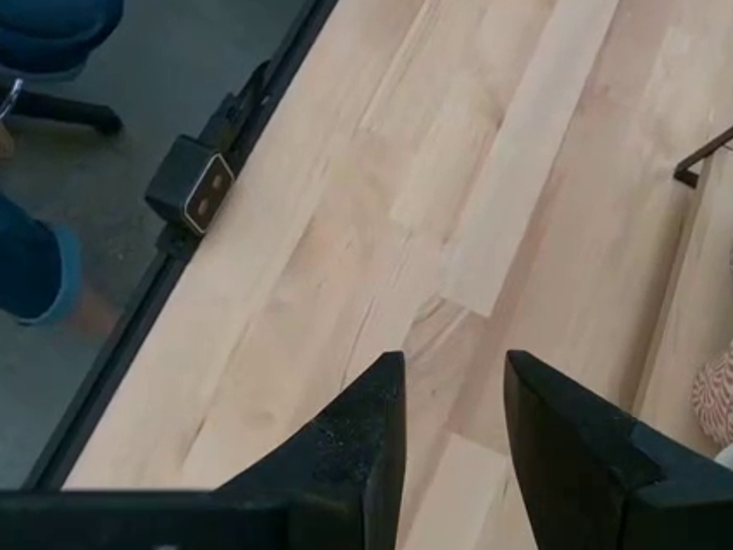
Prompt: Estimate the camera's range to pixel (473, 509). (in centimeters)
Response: 34.8 centimeters.

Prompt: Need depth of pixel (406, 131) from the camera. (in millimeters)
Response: 399 millimeters.

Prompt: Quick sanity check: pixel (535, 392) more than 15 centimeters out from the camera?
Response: Nope.

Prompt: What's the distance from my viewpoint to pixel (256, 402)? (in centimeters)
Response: 35.5 centimeters.

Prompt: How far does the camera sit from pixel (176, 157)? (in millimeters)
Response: 328 millimeters.

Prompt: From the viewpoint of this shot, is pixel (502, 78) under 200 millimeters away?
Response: Nope.

